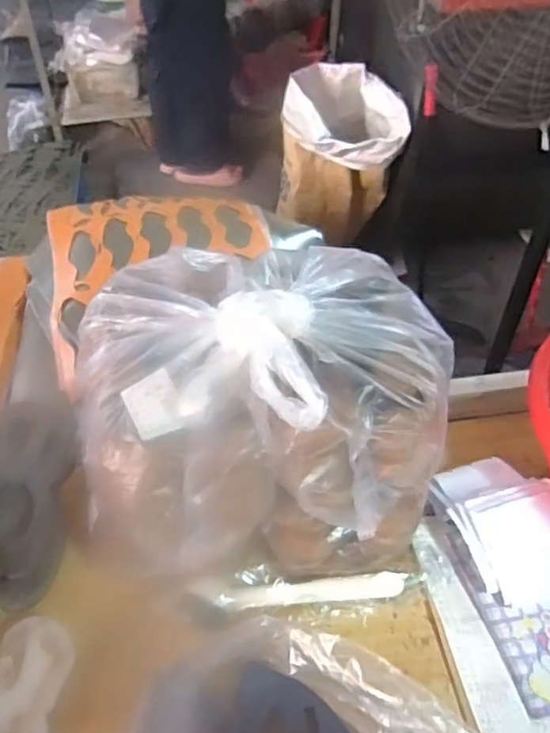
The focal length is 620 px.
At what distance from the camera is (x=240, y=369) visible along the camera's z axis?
591 millimetres

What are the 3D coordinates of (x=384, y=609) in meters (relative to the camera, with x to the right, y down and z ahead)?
(0.125, 0.288, 0.713)

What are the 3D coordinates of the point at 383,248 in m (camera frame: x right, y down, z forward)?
(0.398, -0.426, 2.482)

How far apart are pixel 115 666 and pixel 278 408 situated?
0.344 meters

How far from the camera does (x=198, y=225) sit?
5.595 ft

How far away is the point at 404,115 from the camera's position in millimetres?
2092

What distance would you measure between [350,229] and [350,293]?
5.934 ft

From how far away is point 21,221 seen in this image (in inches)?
91.79

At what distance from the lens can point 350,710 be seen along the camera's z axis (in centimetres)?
58.5

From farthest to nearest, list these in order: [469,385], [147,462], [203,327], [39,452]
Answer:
[469,385] → [39,452] → [203,327] → [147,462]

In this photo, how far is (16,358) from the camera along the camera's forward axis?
1.577 metres

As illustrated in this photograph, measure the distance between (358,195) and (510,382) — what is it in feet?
4.983

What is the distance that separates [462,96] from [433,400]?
2.406 ft

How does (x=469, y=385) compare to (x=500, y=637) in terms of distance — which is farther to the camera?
(x=469, y=385)

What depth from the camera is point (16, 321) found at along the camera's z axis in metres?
1.688

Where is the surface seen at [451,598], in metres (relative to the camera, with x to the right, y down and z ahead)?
(0.200, 0.270, 0.707)

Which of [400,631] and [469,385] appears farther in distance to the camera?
[469,385]

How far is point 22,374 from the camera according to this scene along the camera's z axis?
151.8 cm

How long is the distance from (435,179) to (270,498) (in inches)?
75.57

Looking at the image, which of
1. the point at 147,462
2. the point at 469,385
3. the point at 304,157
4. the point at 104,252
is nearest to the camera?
the point at 147,462

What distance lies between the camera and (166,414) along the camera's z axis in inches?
22.89

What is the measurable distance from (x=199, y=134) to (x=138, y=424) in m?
2.326

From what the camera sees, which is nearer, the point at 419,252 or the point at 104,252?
the point at 104,252
